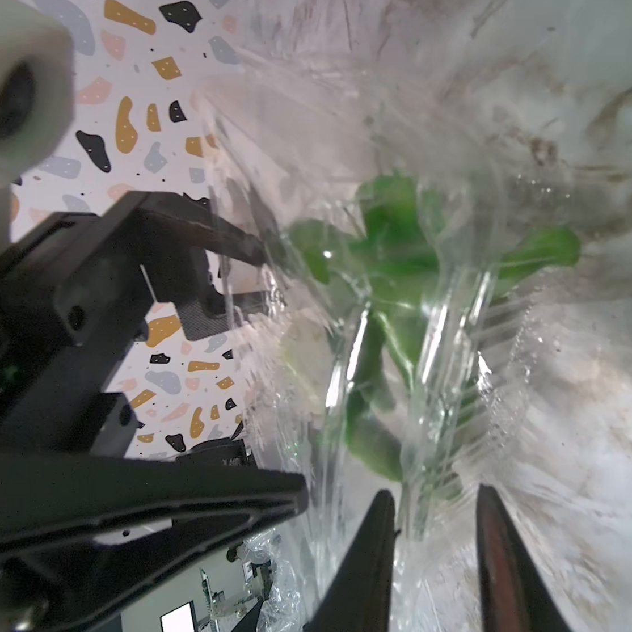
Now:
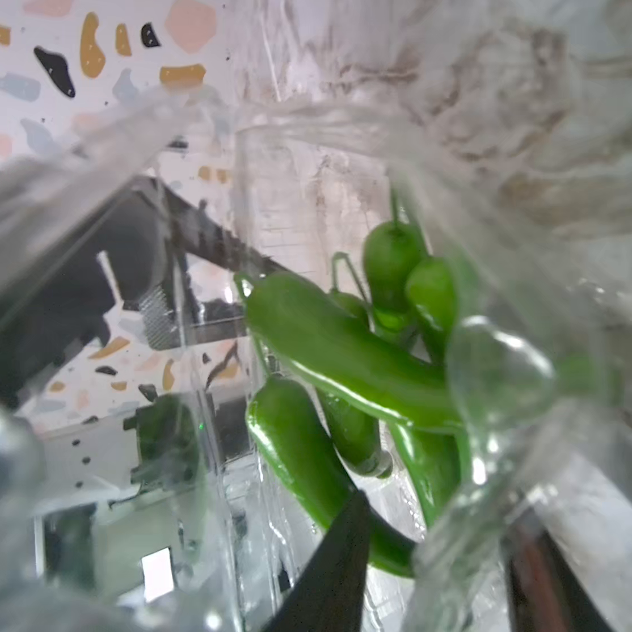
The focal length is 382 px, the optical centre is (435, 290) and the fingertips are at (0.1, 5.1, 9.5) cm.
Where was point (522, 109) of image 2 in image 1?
[527, 196]
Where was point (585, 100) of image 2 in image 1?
[576, 194]
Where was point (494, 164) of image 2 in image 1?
[510, 235]
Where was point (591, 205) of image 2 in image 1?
[589, 275]
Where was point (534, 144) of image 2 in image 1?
[539, 223]
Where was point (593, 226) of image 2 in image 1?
[592, 291]
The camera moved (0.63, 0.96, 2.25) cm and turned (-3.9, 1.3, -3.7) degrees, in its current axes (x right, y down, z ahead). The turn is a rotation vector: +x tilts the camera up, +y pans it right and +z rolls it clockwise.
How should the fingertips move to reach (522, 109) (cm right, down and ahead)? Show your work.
Match in image 1: (527, 196)
Lens distortion: small
Corrected for the turn = (527, 196) rotated by (3.9, -1.3, 3.7) degrees = (526, 175)
Shift in y = 175 − 109 = 66 px
Pixels from centre = 175 − 290 = -115 px
Depth = (focal length × move down − pixels from centre × move ahead) / shift = (382 × 0.96 − (-115) × 2.25) / 66 = (366.72 − (-258.75)) / 66 = 625.47 / 66 = 9.5 cm
Right of the camera ≈ 2.2 cm
Down from the camera ≈ -4.2 cm
From the fingertips = (right, down, depth) − fingertips = (2.2, -4.2, 9.5) − (0.1, 5.1, 9.5) = (2.1, -9.3, 0.0) cm
Would closing now pinch that exact spot? no
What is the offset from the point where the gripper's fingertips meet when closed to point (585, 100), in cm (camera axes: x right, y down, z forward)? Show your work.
Match in image 1: (576, 194)
Lens distortion: small
Corrected for the turn = (576, 194) rotated by (3.9, -1.3, 3.7) degrees = (576, 176)
Shift in y = 176 − 100 = 76 px
Pixels from centre = 176 − 290 = -114 px
Depth = (focal length × move down − pixels from centre × move ahead) / shift = (382 × 0.96 − (-114) × 2.25) / 76 = (366.72 − (-256.5)) / 76 = 623.22 / 76 = 8.2 cm
Right of the camera ≈ 3.2 cm
Down from the camera ≈ -3.8 cm
From the fingertips = (right, down, depth) − fingertips = (3.2, -3.8, 8.2) − (0.1, 5.1, 9.5) = (3.1, -8.9, -1.3) cm
Would closing now pinch that exact spot? no
